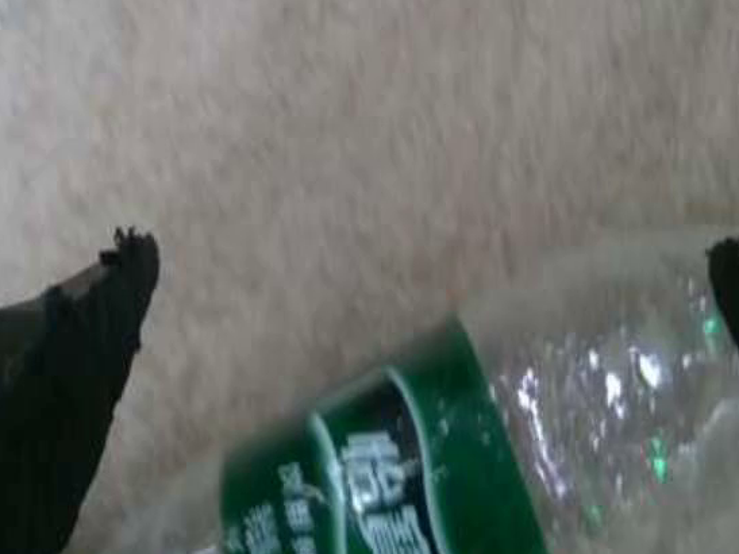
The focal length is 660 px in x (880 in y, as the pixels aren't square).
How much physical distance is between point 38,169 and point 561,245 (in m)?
0.166

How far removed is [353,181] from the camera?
191 mm

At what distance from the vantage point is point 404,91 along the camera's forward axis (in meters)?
0.190

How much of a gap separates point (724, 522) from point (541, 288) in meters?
0.062

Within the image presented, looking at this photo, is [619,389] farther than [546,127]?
No

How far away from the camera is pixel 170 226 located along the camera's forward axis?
0.203 metres

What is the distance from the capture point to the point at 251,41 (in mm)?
203

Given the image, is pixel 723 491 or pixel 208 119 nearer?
pixel 723 491

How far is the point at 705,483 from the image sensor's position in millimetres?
163

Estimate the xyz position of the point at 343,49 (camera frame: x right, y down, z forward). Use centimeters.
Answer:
(-0.8, -5.1, 19.6)

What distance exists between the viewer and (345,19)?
19.7 cm

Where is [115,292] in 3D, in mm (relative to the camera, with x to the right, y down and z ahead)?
(-40, 2, 105)

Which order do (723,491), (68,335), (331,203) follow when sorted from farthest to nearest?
(331,203)
(723,491)
(68,335)

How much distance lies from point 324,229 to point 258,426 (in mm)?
47

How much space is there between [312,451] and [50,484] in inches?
2.17

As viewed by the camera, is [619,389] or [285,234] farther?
[285,234]

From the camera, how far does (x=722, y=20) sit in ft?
0.564

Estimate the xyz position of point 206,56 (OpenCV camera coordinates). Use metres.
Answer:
(-0.051, -0.052, 0.206)

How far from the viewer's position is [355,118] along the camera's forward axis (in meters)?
0.193

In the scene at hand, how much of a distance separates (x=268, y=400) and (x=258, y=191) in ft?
0.154

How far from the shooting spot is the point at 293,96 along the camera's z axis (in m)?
0.198

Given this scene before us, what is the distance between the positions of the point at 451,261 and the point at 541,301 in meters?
0.027

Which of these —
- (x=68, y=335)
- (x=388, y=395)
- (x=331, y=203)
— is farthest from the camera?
(x=331, y=203)
